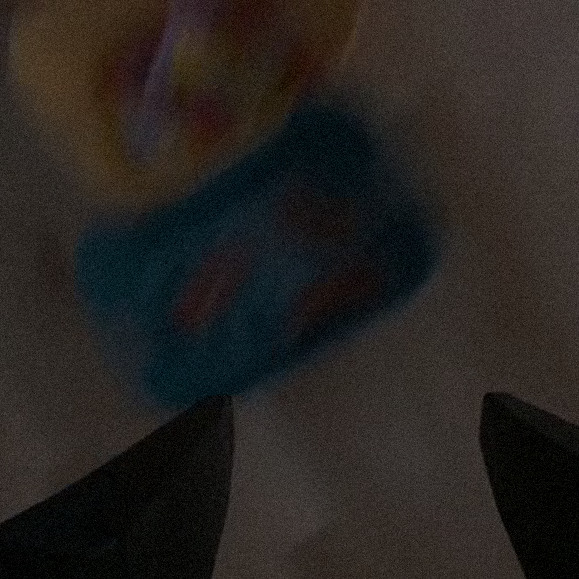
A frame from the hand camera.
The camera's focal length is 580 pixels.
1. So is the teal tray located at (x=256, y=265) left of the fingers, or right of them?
It's left for the teal tray located at (x=256, y=265).
